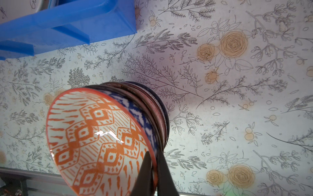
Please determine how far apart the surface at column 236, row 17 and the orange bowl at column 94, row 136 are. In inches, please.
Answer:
approx. 10.3 inches
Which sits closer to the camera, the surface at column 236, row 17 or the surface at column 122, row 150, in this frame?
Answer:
the surface at column 122, row 150
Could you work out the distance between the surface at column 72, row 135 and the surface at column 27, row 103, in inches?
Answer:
approx. 11.0 inches
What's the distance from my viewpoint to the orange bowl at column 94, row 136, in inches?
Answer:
approx. 5.7 inches
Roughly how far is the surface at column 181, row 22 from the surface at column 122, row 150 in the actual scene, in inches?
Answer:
approx. 8.1 inches
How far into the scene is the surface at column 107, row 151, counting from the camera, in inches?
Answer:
approx. 5.7 inches
